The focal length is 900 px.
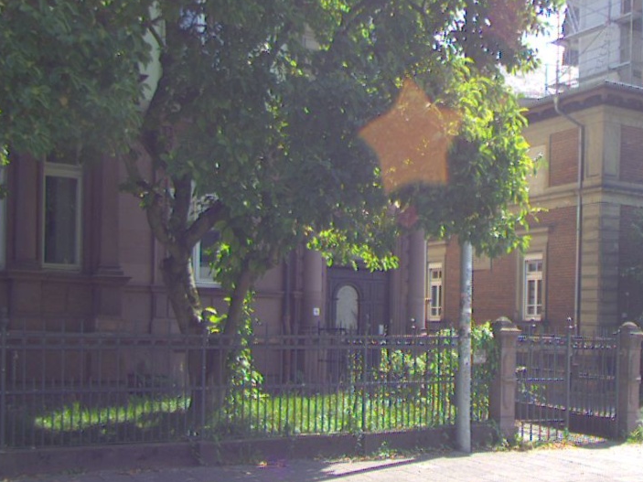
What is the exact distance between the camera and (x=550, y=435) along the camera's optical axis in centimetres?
1251

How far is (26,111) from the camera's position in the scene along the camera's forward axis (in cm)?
761

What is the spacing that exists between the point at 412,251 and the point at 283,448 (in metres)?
8.58

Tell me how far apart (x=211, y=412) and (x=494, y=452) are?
3695 mm

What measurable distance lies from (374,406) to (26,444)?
503 centimetres

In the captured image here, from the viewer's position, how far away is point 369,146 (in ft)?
30.2

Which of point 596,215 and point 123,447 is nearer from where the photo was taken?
point 123,447

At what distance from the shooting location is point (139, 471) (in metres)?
9.42

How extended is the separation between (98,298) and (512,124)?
706 centimetres

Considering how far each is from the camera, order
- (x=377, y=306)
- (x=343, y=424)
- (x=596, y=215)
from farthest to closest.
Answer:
(x=596, y=215)
(x=377, y=306)
(x=343, y=424)

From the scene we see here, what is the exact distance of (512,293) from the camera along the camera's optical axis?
25077 millimetres

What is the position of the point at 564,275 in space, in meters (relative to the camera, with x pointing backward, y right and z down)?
(-23.40, 6.36, 0.89)

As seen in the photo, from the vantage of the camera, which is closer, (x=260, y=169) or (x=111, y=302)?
(x=260, y=169)

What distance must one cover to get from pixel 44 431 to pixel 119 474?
1.71m

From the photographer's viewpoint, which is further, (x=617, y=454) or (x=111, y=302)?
(x=111, y=302)

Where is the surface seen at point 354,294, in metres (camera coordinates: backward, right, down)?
(-18.49, 0.69, 1.06)

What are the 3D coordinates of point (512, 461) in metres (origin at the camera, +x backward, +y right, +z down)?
(-10.43, 2.26, 2.51)

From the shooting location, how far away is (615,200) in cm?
2306

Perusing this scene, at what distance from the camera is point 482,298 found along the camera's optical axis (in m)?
26.2

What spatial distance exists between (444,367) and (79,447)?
4.89m

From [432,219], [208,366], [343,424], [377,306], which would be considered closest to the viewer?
[432,219]

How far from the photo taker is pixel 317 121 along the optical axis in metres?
9.26

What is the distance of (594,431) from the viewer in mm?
13489
